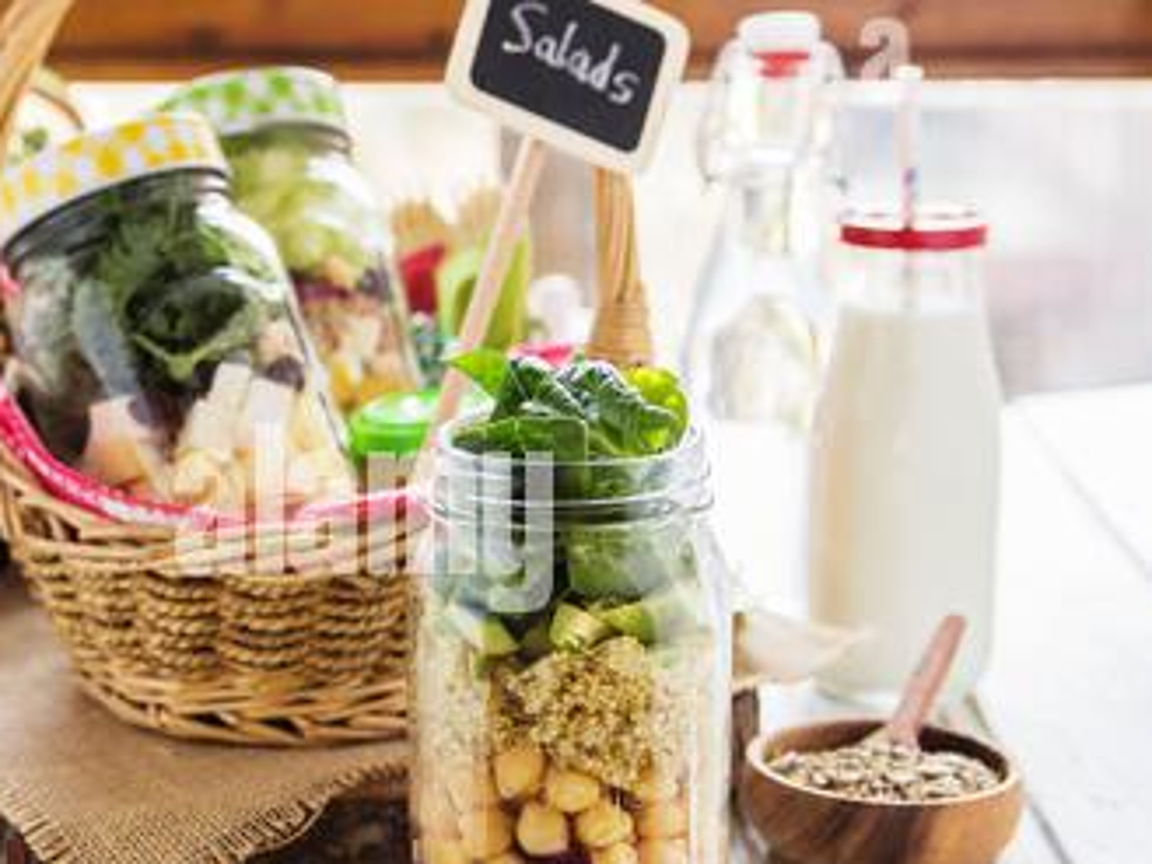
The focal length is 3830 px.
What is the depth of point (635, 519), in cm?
112.9
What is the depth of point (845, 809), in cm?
123.6
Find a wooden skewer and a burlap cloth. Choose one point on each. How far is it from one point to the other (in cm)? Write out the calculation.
Wooden skewer: at (491, 271), depth ≈ 126.6 cm
Burlap cloth: at (113, 767), depth ≈ 127.8 cm
Gap across the image ≈ 20.8 cm
Depth gap = 127.8 - 126.6 = 1.2 cm
Distance = sqrt(gap across the image^2 + depth gap^2) = sqrt(20.8^2 + 1.2^2) = 20.8 cm
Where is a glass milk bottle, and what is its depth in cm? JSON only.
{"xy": [908, 452], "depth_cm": 136.0}
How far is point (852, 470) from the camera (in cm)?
137.1
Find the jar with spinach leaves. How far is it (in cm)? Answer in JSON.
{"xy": [572, 690], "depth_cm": 112.2}
